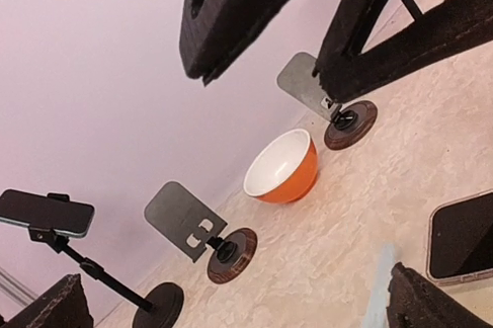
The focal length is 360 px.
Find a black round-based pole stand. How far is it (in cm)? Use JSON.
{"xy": [352, 123], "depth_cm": 49.3}
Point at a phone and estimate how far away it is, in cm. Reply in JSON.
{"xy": [20, 209], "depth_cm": 42.2}
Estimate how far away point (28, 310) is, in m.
0.069
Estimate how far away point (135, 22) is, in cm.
60.2
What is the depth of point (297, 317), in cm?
31.7
